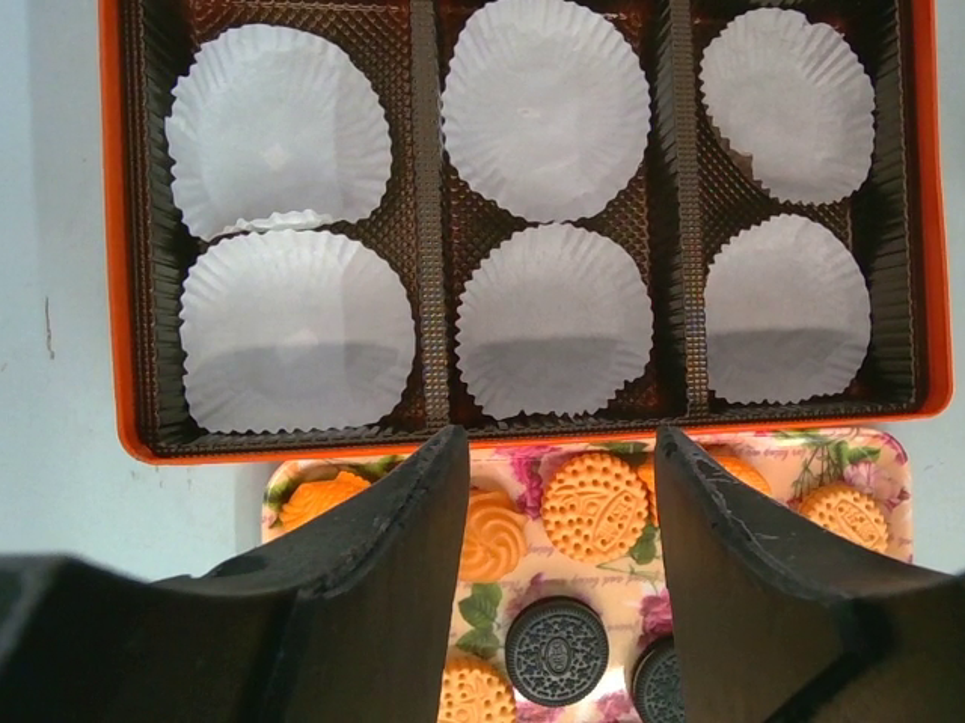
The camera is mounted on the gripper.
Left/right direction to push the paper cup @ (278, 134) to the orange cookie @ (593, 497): right.
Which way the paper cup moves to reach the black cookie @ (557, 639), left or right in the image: right.
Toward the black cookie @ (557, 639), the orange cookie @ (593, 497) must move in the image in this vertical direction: down.
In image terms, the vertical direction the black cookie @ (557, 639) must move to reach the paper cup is up.
